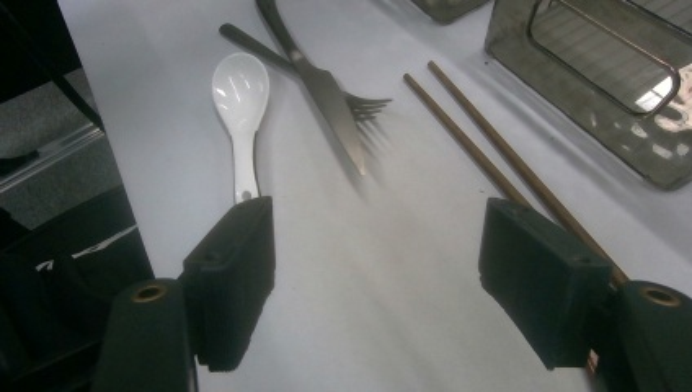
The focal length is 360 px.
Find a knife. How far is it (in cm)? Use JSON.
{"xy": [319, 79], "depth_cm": 25.5}
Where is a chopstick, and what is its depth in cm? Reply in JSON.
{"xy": [545, 196], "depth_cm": 19.9}
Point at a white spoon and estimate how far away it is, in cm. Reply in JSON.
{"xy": [240, 79], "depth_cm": 25.7}
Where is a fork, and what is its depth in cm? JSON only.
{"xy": [366, 106], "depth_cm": 24.6}
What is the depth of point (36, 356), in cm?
23.1
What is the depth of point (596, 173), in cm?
20.4
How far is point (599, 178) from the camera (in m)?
0.202
